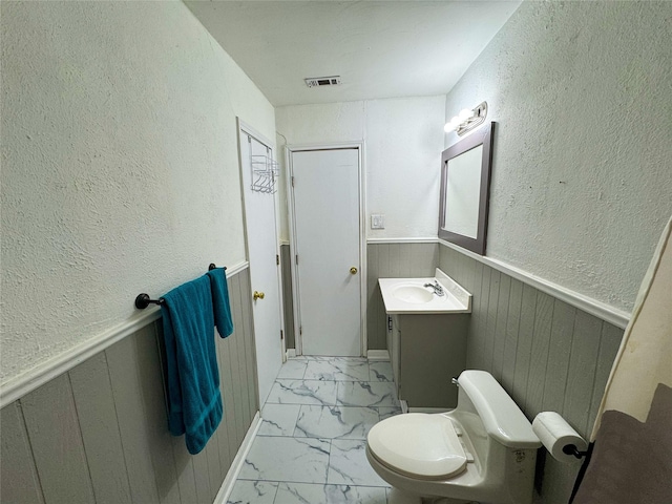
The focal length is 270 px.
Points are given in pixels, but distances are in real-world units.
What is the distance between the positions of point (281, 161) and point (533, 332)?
218 cm

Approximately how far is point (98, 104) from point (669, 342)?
1379mm

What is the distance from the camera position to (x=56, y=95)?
0.63 m

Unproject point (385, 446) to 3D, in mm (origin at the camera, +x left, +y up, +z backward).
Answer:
(-217, -846, -1172)

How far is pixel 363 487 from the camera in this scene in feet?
4.75

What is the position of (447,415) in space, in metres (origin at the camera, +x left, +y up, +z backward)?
(-0.57, -0.83, -1.37)

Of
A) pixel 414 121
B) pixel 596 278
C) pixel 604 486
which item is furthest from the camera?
pixel 414 121

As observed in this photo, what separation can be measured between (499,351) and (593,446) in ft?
2.68

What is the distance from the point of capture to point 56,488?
2.02 feet

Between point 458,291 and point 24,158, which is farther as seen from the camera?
point 458,291

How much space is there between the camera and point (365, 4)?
118 centimetres

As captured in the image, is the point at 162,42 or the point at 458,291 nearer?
the point at 162,42

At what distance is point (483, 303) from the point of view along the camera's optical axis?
1536 mm

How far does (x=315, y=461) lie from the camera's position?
5.27 feet

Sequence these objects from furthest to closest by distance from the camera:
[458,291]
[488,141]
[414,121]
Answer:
[414,121], [458,291], [488,141]

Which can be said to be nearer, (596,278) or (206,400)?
(596,278)

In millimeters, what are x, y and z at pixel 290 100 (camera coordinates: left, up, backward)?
(376, 1248, -2219)

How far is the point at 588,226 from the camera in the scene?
0.82 meters

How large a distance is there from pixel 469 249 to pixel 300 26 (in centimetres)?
151

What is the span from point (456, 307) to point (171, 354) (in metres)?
1.59

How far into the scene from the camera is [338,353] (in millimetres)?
2678

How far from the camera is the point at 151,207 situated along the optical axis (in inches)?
36.6

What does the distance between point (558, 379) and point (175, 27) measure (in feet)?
6.44
